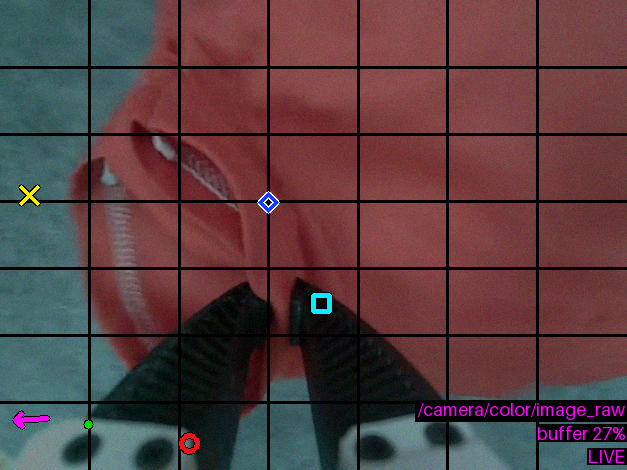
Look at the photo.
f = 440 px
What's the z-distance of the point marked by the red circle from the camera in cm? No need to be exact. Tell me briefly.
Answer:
The camera is 7 cm from the point marked by the red circle.
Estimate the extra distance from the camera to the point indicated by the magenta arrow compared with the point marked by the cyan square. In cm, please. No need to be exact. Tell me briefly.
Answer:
Something like 7 cm.
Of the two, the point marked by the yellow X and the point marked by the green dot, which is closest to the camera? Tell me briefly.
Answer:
The closer one is the point marked by the green dot.
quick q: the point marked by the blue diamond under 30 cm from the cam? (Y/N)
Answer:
Y
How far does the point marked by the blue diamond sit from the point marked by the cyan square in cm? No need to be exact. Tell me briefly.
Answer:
That's roughly 4 cm.
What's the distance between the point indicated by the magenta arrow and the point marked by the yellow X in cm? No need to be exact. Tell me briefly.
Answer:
approx 10 cm
